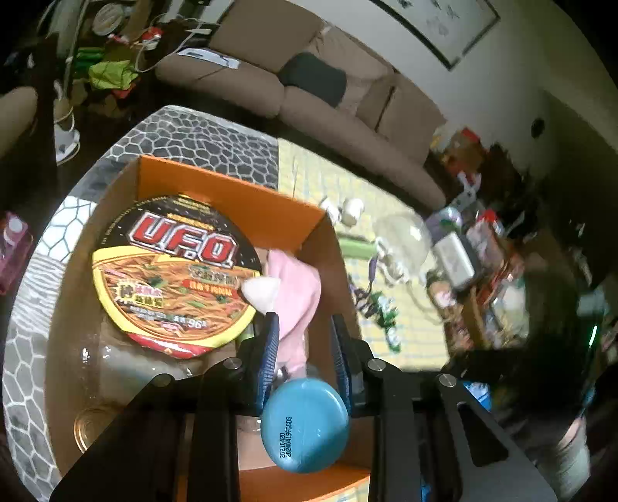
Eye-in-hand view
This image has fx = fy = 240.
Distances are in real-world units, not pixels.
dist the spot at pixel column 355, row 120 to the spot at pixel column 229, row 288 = 139.4 centimeters
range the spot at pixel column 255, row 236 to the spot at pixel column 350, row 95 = 137.5 centimeters
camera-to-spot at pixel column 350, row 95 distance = 121.4 centimeters
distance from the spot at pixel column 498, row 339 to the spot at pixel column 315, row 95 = 137.1 centimeters
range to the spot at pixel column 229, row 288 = 20.9 centimeters
